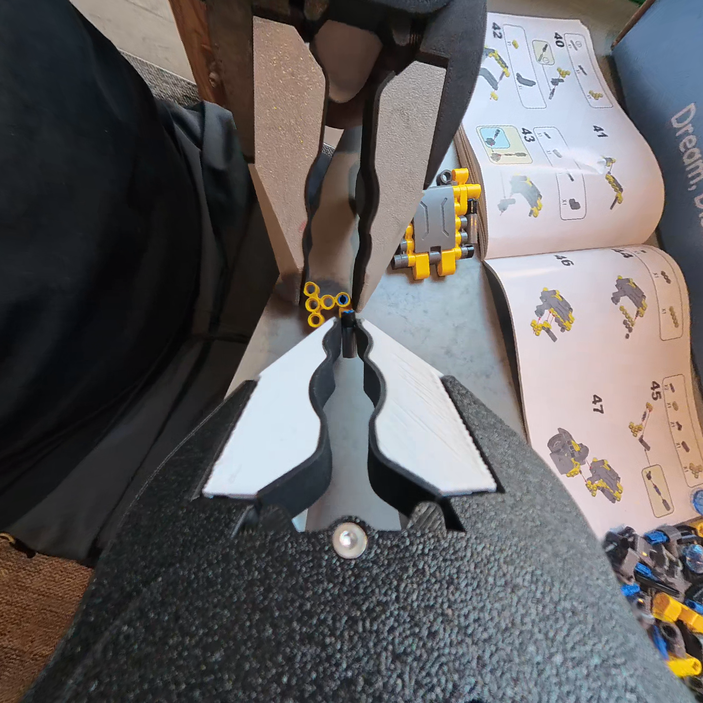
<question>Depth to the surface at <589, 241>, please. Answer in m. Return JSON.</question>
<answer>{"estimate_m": 0.196}</answer>
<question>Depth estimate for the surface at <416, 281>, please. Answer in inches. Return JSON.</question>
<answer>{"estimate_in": 7.0}</answer>
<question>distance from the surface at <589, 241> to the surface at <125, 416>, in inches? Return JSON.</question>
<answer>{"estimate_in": 13.5}</answer>
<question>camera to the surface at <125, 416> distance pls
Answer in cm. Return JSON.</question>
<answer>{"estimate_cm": 21.1}</answer>
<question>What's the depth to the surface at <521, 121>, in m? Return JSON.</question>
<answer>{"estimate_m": 0.199}</answer>
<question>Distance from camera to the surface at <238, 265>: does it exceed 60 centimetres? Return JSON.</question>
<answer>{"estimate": false}</answer>
